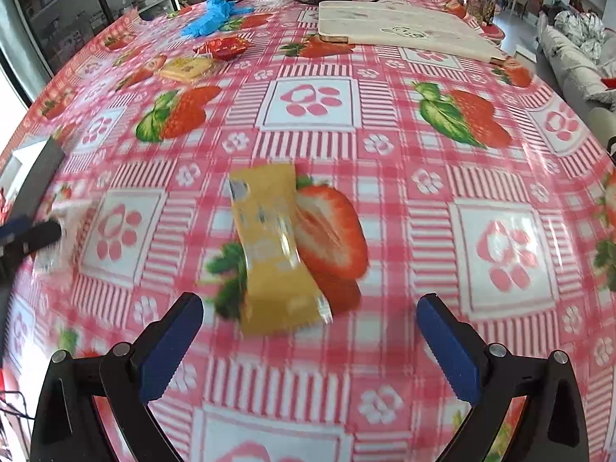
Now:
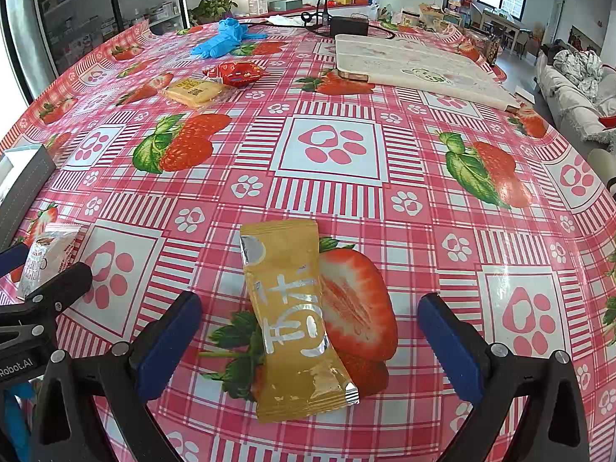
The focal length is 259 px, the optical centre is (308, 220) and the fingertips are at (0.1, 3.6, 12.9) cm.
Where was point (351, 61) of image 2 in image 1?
[331, 25]
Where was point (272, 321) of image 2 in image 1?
[252, 243]
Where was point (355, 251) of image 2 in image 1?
[328, 186]
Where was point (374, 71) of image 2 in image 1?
[354, 32]
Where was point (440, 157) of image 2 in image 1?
[414, 105]
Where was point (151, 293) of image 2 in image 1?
[157, 238]
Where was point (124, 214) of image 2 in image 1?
[131, 180]
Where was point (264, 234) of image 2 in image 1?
[249, 176]
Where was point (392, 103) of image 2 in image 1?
[370, 60]
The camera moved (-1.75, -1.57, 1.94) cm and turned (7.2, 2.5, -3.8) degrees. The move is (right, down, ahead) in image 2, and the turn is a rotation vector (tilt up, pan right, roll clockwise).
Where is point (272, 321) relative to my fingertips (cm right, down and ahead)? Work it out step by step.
In image 1: (252, 243)
Lens distortion: too large to triangulate
Depth by eye ≈ 9.3 cm
Right of the camera ≈ -1.4 cm
Down from the camera ≈ 3.8 cm
Offset = (right, down, depth) - fingertips = (-1.4, 3.8, 9.3) - (0.1, 3.6, 12.9) = (-1.5, 0.2, -3.6) cm
Is that point where the fingertips would close? maybe
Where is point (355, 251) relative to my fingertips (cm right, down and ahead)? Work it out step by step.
In image 1: (328, 186)
Lens distortion: small
Corrected for the turn = (328, 186) rotated by (-7.2, -2.5, 3.8) degrees = (318, 220)
Disparity in x = 318 - 355 = -37 px
Pixels from centre = 318 - 308 = 10 px
Depth = (focal length × move right - pixels from centre × move ahead) / disparity = (259 × (-1.75) - 10 × 1.94) / (-37) = (-453.25 - 19.4) / (-37) = -472.65 / (-37) = 12.8 cm
Right of the camera = (x - centre x) × depth / focal length = (355 - 308) × 12.8 / 259 = 2.3 cm
Down from the camera = (y - centre y) × depth / focal length = (251 - 220) × 12.8 / 259 = 1.5 cm
Offset = (right, down, depth) - fingertips = (2.3, 1.5, 12.8) - (0.1, 3.6, 12.9) = (2.2, -2.1, -0.1) cm
Is that point where the fingertips would close? no
